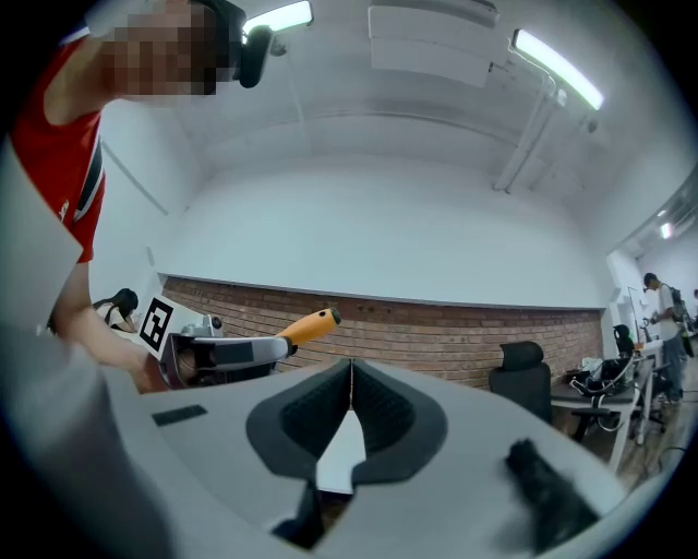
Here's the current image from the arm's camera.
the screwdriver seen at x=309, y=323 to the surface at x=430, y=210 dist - 57.6 in
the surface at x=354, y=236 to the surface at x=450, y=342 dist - 39.7 in
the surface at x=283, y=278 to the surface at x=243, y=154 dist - 78.2 in
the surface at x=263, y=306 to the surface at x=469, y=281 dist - 59.8 in
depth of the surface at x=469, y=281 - 39.3 in
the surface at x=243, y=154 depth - 65.0 in
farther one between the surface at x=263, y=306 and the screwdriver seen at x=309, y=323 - the surface at x=263, y=306
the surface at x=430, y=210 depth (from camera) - 50.0 in
